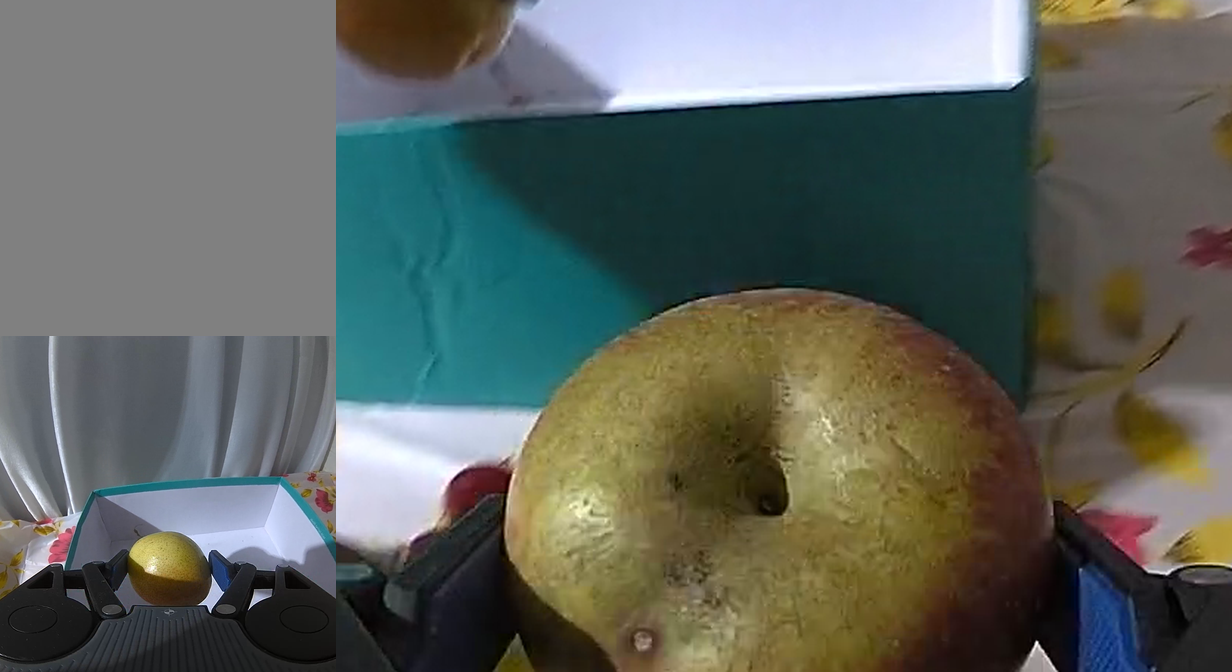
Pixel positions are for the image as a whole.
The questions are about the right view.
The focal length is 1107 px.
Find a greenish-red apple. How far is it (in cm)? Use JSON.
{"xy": [781, 548], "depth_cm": 10.5}
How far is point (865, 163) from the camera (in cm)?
27.3
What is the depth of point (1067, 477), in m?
0.30
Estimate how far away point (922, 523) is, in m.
0.11
